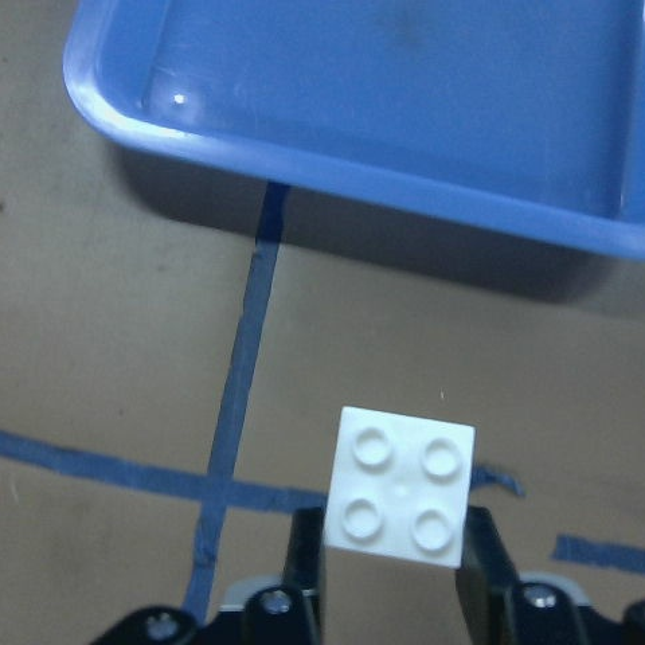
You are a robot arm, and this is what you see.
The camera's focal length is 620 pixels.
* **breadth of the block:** 31 millimeters
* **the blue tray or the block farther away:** The blue tray
